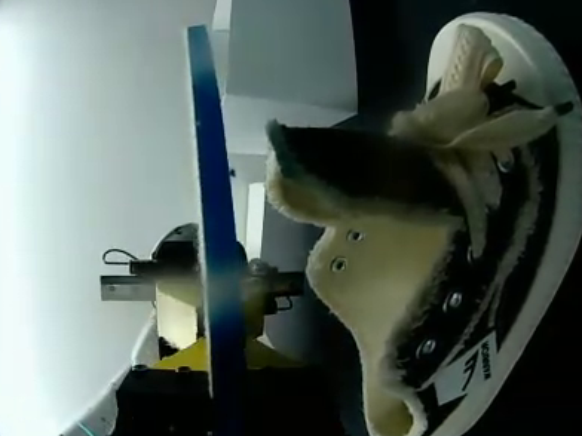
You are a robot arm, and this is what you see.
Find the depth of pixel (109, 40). Looking through the camera, pixel (109, 40) is about 124 centimetres away.
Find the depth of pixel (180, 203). Looking through the camera, pixel (180, 203) is about 145 centimetres away.
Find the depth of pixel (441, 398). Looking through the camera, pixel (441, 398) is about 12 centimetres away.
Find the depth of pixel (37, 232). Looking through the camera, pixel (37, 232) is about 123 centimetres away.
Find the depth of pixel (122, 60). Looking through the camera, pixel (122, 60) is about 128 centimetres away.
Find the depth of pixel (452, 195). Looking through the camera, pixel (452, 195) is about 10 centimetres away.
